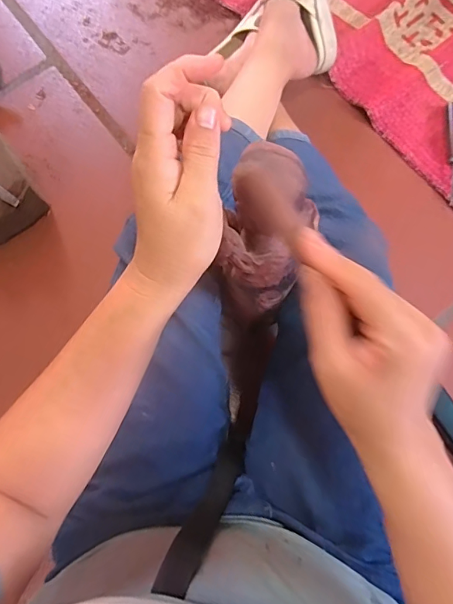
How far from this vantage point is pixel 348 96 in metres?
0.740

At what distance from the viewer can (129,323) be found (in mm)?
286

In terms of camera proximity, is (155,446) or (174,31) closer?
(155,446)

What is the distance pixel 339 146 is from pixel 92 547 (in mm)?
651

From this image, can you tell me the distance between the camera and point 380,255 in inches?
18.85

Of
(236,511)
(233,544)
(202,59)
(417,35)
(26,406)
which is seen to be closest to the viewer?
(202,59)

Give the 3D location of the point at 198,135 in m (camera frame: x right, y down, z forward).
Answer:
(-0.016, -0.096, 0.250)

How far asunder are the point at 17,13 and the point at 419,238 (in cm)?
83.2

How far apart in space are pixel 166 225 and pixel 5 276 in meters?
0.537

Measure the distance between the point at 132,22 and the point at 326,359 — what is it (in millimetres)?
793

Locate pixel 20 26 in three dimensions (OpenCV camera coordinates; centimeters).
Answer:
(-38.8, -51.8, 78.2)

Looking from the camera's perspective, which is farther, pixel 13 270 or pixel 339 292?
pixel 13 270

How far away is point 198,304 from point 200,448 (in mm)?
140

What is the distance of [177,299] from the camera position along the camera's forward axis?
0.946 ft

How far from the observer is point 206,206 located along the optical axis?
0.820 ft

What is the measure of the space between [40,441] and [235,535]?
178 mm

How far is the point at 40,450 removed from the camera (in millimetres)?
309

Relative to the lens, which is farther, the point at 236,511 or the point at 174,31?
the point at 174,31

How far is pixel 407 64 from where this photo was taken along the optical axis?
2.469ft

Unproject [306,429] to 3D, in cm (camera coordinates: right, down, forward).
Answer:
(7.6, 12.1, 45.7)

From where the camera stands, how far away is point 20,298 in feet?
2.284

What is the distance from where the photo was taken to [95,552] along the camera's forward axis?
408 mm

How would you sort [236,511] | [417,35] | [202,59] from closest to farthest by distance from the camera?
[202,59], [236,511], [417,35]
